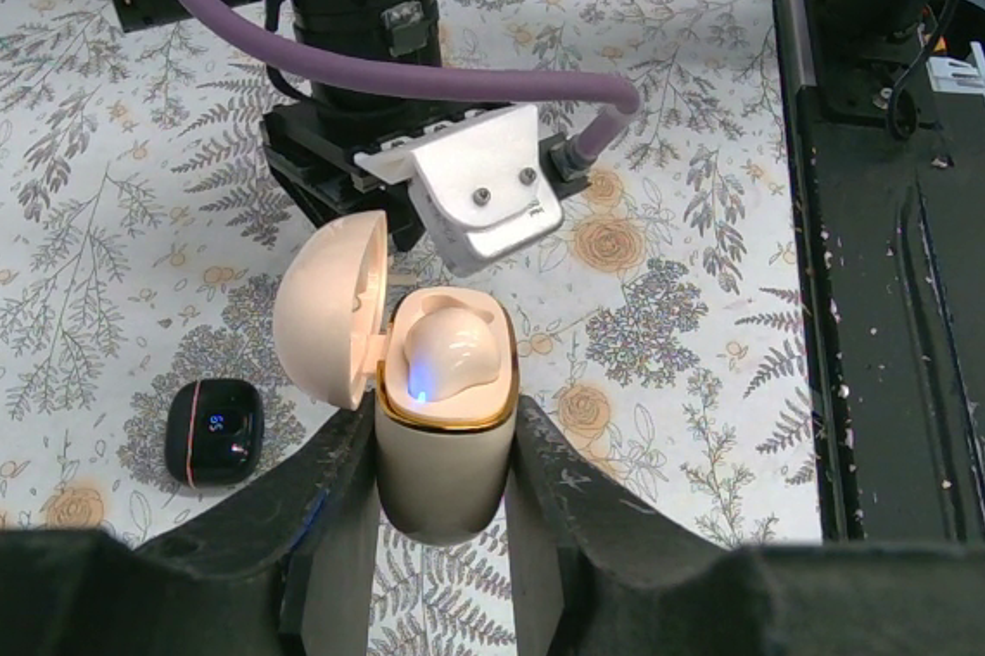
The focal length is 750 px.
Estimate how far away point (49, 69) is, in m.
0.495
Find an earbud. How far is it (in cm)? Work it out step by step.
Position in the image: (451, 349)
Edges: (408, 366), (492, 334)
Size in pixels = sqrt((492 - 408)^2 + (366 - 334)^2) = 90 px
Physical size: about 1.4 cm
Distance from the camera = focal length * physical size / size in pixels = 750 * 1.4 / 90 = 11.7 cm
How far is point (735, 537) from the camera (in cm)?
34.3
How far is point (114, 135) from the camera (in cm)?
46.6
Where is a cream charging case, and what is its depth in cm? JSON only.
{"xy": [441, 439], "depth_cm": 10.8}
